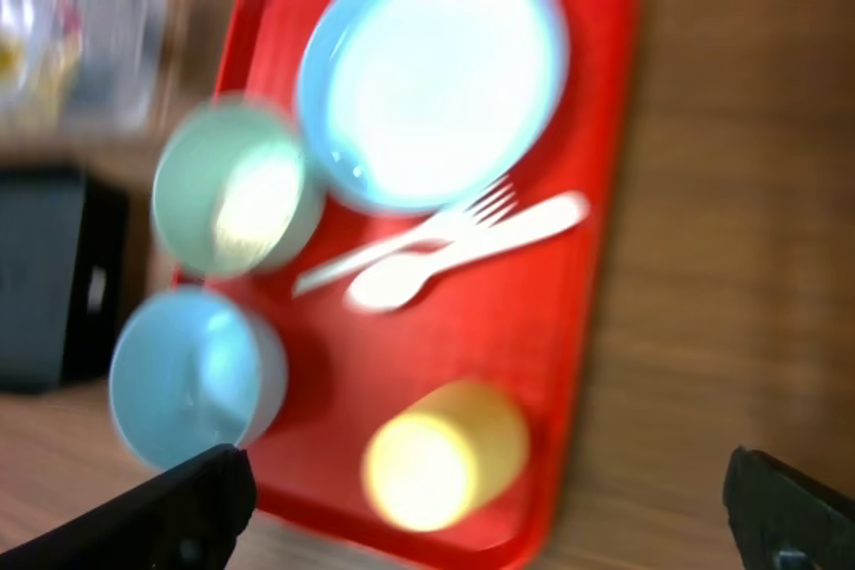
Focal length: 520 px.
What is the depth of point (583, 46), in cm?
33.2
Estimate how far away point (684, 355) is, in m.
0.30
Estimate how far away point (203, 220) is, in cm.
37.1
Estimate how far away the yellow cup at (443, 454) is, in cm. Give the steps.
True size ≈ 5.7 cm
Edge pixels: (412, 407), (479, 507)
Size in pixels = √((479 - 412)² + (507 - 407)²) = 120 px
Depth = focal length · true size / size in pixels = 520 · 5.7 / 120 = 24.7 cm
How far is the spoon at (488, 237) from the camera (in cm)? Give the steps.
True size ≈ 16.6 cm
Edge pixels: (349, 303), (581, 195)
Size in pixels = √((581 - 349)² + (303 - 195)²) = 256 px
Depth = focal length · true size / size in pixels = 520 · 16.6 / 256 = 33.7 cm
